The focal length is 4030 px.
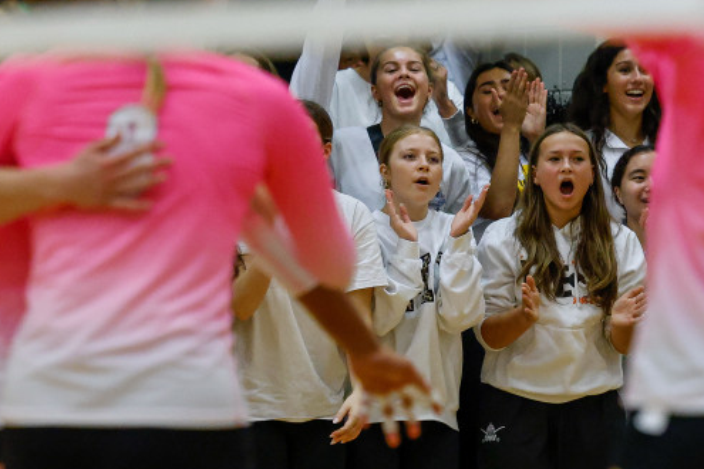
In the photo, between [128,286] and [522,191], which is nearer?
[128,286]

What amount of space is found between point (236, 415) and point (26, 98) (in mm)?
633

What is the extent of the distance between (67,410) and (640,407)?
0.89 m

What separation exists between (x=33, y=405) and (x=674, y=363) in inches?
40.8

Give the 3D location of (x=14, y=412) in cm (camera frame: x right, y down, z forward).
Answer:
(-51, 27, 612)

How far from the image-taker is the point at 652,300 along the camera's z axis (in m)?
5.81

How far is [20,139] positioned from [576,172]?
8080 mm

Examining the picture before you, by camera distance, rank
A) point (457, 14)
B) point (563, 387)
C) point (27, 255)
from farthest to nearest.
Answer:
point (563, 387) → point (27, 255) → point (457, 14)

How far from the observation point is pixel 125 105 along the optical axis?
20.2 ft

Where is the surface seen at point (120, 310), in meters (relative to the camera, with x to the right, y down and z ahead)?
(-0.35, 0.11, 6.02)

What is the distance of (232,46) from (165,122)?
171mm

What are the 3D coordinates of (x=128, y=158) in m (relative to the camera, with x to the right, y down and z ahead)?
(-0.33, -0.11, 6.01)

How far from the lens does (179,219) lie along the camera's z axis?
6.09 metres

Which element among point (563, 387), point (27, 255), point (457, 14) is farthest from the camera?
point (563, 387)

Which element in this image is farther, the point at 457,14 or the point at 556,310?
the point at 556,310

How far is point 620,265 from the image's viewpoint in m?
14.6

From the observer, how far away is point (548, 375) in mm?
14314

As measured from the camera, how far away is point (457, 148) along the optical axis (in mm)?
16995

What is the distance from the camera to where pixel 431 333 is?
14.4m

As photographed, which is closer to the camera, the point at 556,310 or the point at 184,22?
the point at 184,22

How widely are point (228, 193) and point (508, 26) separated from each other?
0.78m

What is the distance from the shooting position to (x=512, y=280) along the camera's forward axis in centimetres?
1444

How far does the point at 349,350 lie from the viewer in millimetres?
7081
